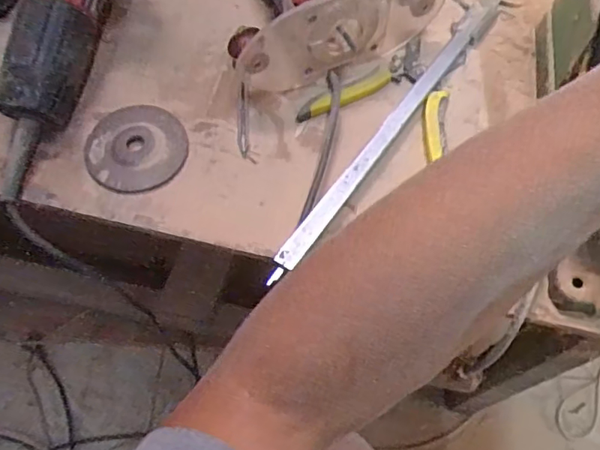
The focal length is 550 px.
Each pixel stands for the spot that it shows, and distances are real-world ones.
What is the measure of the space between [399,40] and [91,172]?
310 mm

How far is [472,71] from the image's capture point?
52.1cm

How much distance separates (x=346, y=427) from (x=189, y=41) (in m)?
0.421

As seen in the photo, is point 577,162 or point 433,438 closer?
point 577,162

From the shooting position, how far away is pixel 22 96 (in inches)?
16.92

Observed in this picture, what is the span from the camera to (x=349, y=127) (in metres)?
0.489

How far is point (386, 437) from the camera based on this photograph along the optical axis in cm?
96.9

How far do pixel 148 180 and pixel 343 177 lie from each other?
6.56 inches

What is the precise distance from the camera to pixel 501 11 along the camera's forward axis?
546 mm

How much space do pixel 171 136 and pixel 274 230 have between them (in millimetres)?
127

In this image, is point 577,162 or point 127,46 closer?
point 577,162

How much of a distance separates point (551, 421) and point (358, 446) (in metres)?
0.700

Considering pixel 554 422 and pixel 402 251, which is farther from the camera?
pixel 554 422

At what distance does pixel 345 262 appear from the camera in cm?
21.7

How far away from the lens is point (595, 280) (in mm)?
408

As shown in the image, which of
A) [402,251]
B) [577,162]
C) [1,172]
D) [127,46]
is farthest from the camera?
[127,46]

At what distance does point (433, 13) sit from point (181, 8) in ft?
0.804

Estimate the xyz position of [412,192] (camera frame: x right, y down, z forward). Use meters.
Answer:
(0.043, -0.012, 0.209)

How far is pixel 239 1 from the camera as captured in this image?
55.3cm

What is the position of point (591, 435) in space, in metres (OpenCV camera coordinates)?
(0.558, 0.403, 1.045)

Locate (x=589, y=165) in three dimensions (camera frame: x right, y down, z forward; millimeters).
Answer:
(98, -20, 185)

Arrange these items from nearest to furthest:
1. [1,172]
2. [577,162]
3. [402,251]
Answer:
[577,162] → [402,251] → [1,172]

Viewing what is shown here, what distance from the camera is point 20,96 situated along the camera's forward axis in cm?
42.7
